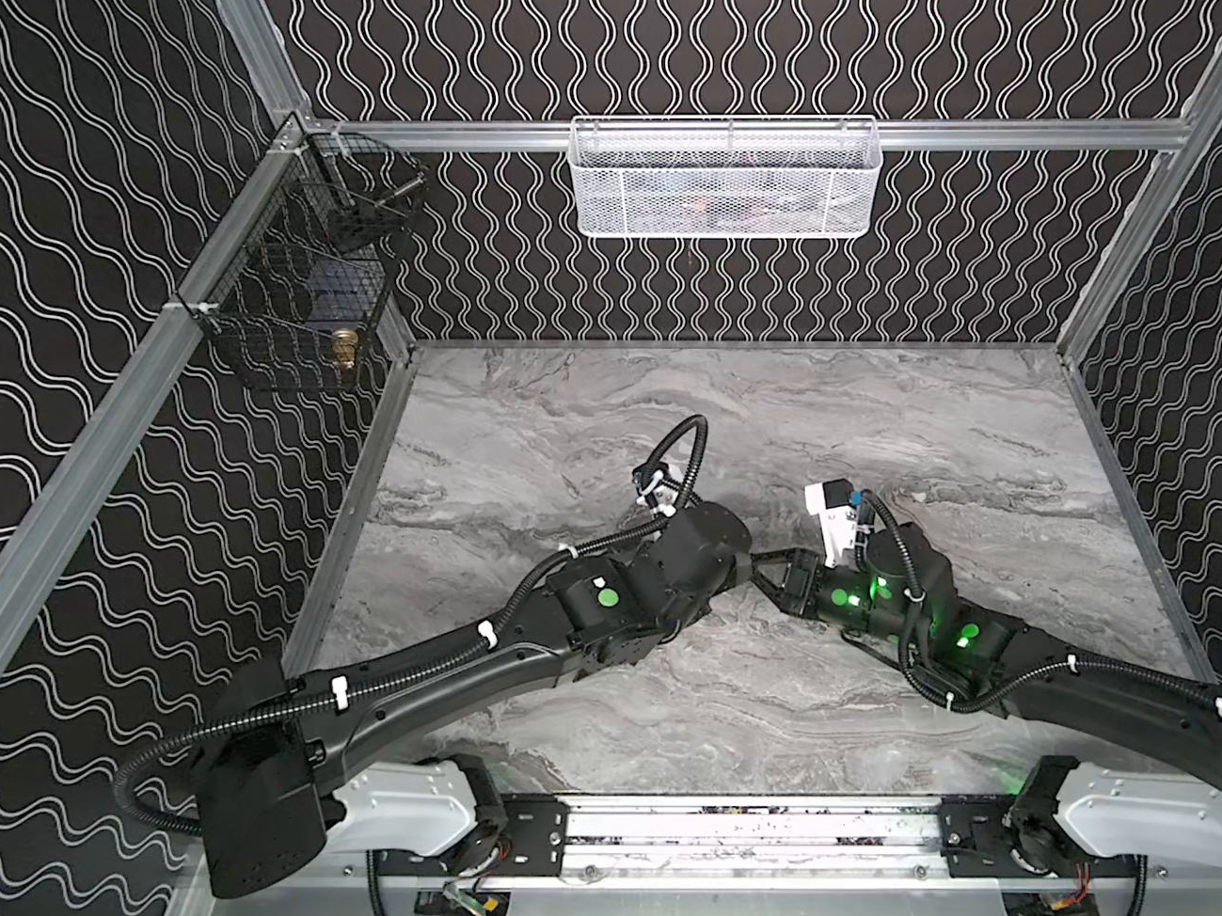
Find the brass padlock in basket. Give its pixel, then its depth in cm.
(344, 339), 82.1 cm
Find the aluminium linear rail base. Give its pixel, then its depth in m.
(662, 843), 0.770 m
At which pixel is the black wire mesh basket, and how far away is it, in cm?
(298, 300), 94.8 cm
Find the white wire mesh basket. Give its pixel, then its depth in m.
(784, 184), 0.962 m
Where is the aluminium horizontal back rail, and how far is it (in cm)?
(319, 135), 92.7 cm
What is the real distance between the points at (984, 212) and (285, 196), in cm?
95.9
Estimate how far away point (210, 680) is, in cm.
79.0
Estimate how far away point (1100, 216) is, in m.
1.065
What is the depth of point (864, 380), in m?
1.181
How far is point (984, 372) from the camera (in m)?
1.189
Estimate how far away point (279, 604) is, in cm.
92.0
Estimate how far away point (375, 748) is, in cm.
51.4
